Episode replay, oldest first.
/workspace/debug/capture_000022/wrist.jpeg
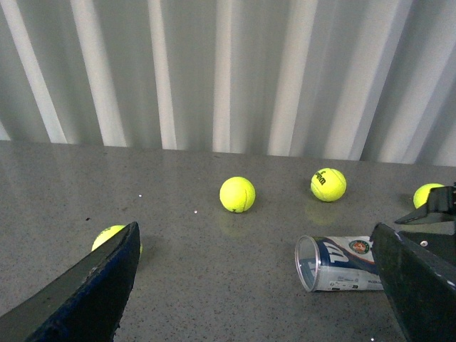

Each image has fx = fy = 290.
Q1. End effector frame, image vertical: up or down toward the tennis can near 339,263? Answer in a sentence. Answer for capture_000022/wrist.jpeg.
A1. Per the wrist feed, pointing the jaws at the tennis can near 339,263 needs a move down.

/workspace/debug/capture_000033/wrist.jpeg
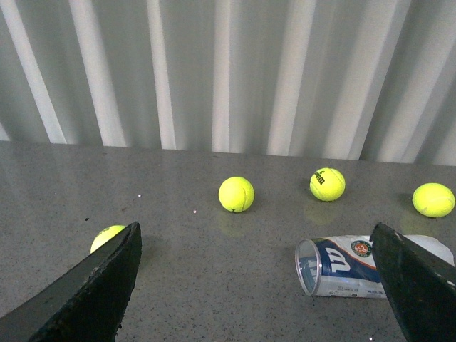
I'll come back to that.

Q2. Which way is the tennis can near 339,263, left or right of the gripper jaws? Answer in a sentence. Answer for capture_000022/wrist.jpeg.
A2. To grasp the tennis can near 339,263, the jaws have to slide right.

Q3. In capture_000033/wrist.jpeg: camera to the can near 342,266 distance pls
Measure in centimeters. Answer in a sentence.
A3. The can near 342,266 lies at roughly 36.3 cm from the camera.

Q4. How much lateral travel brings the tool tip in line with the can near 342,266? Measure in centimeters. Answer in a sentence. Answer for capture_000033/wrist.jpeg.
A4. To line the gripper up with the can near 342,266, it needs to move 13.9 cm right.

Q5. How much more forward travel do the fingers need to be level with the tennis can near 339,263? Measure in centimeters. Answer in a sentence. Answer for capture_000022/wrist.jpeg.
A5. Along where the gripper points, the separation between its tips and the tennis can near 339,263 is 18.3 cm.

